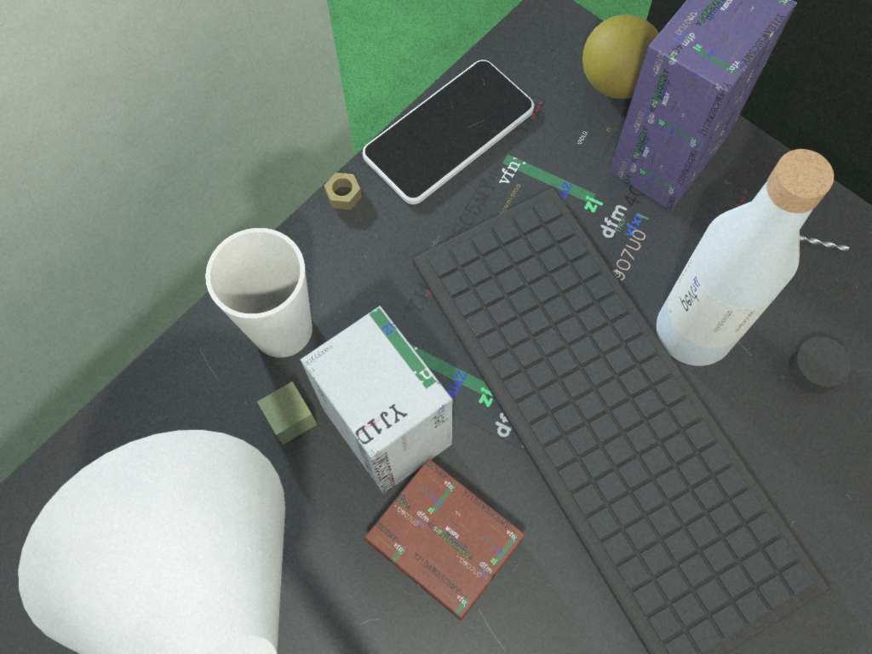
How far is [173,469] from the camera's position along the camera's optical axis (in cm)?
40.4

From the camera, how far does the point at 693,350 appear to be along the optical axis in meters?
0.663

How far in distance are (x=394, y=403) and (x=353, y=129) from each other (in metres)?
1.132

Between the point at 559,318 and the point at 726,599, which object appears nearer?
the point at 726,599

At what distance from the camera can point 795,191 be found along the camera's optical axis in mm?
480

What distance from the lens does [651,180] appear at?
2.359 feet

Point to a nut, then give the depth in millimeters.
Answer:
[339,183], 743 millimeters

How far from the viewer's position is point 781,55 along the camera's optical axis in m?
1.054

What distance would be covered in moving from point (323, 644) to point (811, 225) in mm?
495

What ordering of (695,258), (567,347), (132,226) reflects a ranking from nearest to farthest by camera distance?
(695,258) < (567,347) < (132,226)

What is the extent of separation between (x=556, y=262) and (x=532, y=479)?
0.168m

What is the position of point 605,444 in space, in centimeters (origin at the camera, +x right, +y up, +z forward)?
(12.2, -8.4, 65.0)

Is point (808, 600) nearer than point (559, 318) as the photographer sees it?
Yes

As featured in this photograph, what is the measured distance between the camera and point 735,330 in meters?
0.620

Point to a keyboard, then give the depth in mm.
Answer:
(618, 433), 656 mm

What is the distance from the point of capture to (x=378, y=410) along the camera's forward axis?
0.557m

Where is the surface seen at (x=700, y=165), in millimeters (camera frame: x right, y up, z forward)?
(208, 127, 715)

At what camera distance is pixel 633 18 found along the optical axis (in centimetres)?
72.9

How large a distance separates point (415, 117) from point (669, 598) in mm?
426
